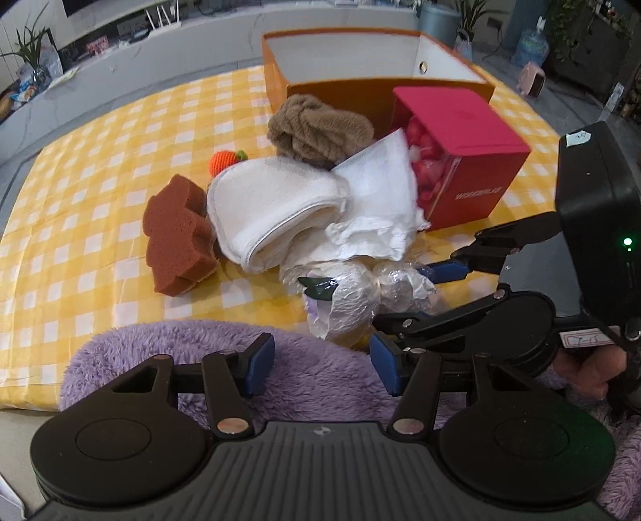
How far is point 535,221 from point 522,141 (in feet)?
0.43

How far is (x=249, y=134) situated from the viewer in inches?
15.63

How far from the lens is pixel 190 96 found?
46.4cm

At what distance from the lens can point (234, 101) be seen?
0.44 m

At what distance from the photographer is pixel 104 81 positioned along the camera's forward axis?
3.735ft

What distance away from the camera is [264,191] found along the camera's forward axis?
28.6 centimetres

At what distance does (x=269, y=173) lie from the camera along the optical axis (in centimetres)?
29.3

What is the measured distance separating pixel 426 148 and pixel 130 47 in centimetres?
176.6

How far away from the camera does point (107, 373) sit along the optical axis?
136mm

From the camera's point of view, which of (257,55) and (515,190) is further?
(257,55)

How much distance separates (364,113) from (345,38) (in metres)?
0.21

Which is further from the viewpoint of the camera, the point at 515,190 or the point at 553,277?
the point at 515,190

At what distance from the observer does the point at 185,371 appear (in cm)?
9.0

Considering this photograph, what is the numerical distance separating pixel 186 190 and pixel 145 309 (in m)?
0.13

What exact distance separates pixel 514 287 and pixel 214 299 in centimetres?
25.3

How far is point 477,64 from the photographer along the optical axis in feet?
5.12

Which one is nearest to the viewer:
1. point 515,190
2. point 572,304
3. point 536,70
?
point 572,304

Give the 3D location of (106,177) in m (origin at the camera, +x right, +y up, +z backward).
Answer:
(-0.338, 0.142, -0.364)

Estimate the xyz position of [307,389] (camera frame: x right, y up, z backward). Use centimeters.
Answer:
(-0.8, -6.7, -15.6)

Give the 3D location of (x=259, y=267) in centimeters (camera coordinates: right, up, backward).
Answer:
(-5.1, 0.0, -23.8)

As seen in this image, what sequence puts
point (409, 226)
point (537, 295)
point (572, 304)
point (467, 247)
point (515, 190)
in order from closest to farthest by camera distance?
point (572, 304) < point (537, 295) < point (467, 247) < point (409, 226) < point (515, 190)

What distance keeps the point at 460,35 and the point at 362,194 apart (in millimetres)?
2087

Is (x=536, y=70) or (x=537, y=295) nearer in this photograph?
(x=537, y=295)
